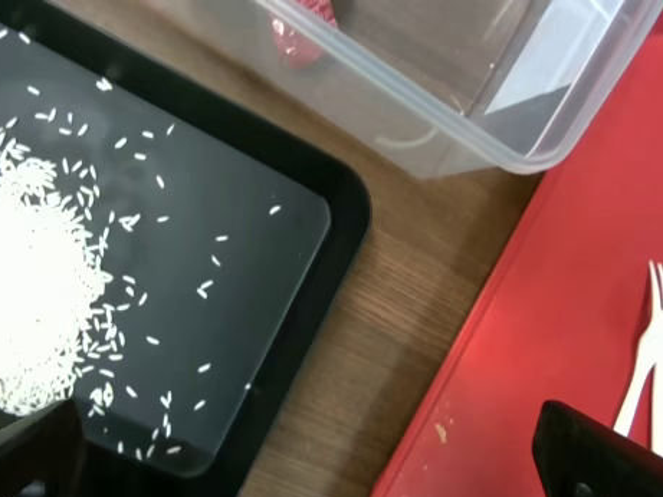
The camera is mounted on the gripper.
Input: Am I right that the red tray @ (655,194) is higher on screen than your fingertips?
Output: yes
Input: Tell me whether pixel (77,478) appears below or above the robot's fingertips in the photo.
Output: below
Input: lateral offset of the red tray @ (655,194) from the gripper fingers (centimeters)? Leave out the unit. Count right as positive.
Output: 21.4
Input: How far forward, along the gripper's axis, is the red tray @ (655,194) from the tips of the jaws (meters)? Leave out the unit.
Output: 0.208
